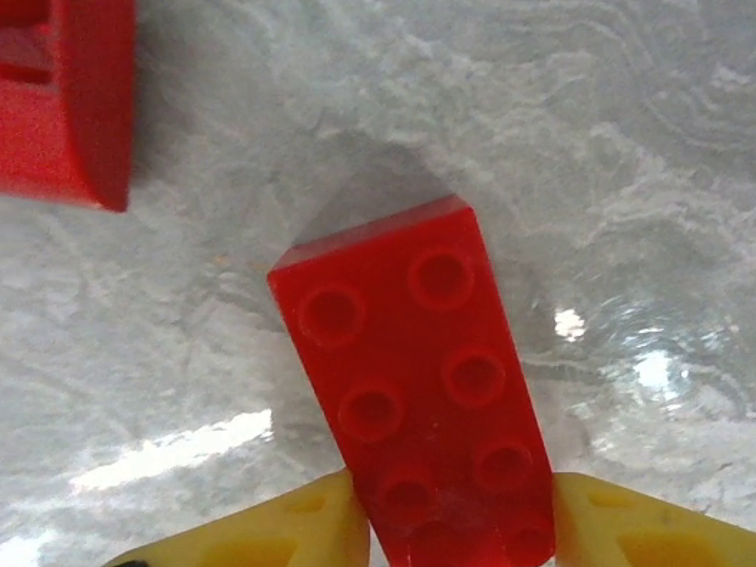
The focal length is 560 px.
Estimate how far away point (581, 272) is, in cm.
10.5
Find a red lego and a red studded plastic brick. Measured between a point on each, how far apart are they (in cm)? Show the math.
Red lego: at (65, 6), depth: about 6.6 cm
Red studded plastic brick: at (389, 303), depth: about 8.1 cm
Difference across the image: about 5.1 cm
Depth difference = 8.1 - 6.6 = 1.5 cm
Total distance = sqrt(difference across the image^2 + depth difference^2) = sqrt(5.1^2 + 1.5^2) = 5.3 cm
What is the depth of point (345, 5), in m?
0.088
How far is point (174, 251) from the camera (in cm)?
9.6
